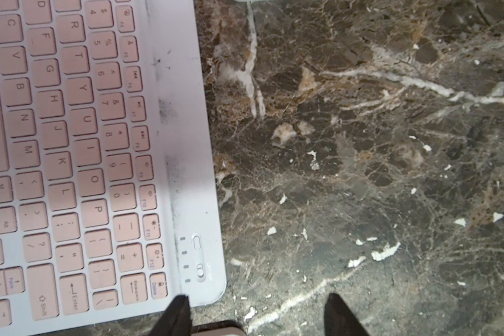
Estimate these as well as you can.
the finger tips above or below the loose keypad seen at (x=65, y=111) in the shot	Below.
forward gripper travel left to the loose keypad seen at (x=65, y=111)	10.1 cm.
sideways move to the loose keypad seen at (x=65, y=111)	Left 11.4 cm.
